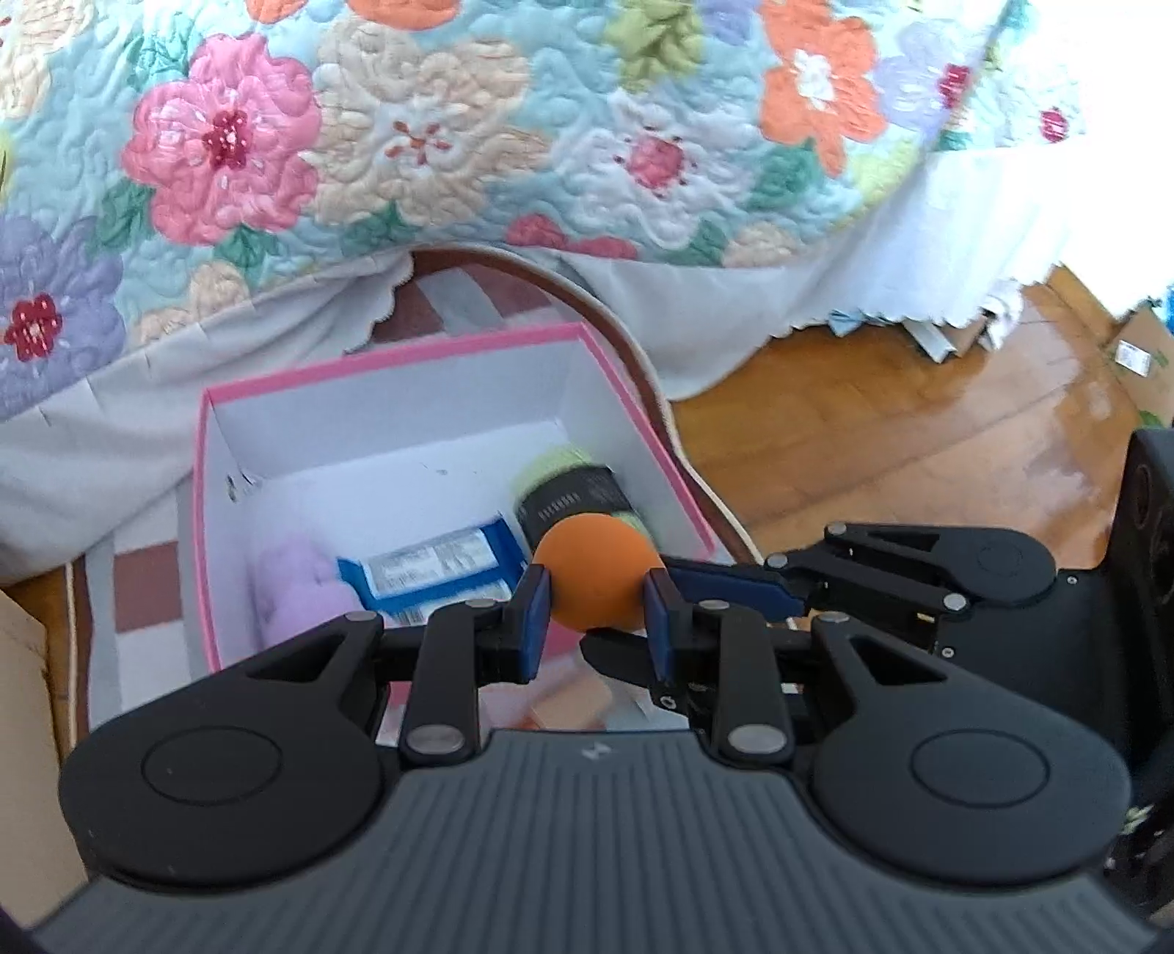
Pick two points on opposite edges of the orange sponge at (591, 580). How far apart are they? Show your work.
True span ≈ 3.6 cm
Opposite edges: (575, 630), (612, 517)
Span in the image = √((612 - 575)² + (630 - 517)²) = 119 px
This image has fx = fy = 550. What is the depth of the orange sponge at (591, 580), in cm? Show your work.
Distance from the camera = focal length · true span / span in the image = 550 · 3.6 / 119 = 16.6 cm
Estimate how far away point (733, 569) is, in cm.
17.6
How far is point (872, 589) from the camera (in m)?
0.146
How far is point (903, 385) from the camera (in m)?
0.685
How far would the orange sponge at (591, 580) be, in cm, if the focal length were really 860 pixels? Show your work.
Distance from the camera = focal length · true span / span in the image = 860 · 3.6 / 119 = 26.0 cm
